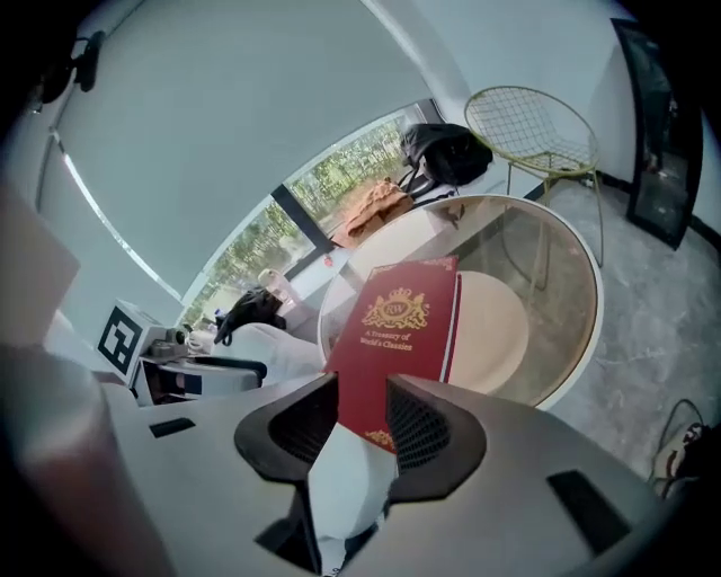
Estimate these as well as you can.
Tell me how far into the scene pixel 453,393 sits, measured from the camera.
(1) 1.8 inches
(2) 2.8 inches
2
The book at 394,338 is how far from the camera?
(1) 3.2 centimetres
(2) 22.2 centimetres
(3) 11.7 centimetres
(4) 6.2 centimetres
2
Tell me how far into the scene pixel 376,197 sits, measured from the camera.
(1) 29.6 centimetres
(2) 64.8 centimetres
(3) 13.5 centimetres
2
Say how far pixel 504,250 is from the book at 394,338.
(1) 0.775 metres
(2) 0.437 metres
2
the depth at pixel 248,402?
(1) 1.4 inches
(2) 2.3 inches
2
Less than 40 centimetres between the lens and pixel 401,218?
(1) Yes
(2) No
2
